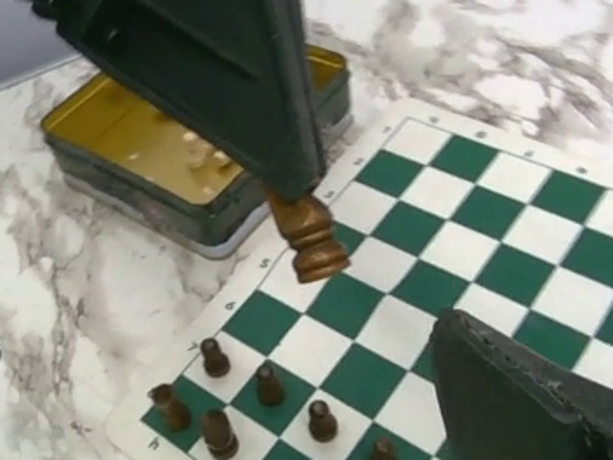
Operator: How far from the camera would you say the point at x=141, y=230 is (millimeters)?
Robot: 533mm
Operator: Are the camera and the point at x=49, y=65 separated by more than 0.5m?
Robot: yes
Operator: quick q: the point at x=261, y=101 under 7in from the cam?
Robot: no
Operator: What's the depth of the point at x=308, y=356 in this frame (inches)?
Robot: 17.7in
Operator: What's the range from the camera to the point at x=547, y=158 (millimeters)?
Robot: 531mm
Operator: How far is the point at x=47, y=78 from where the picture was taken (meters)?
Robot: 0.665m
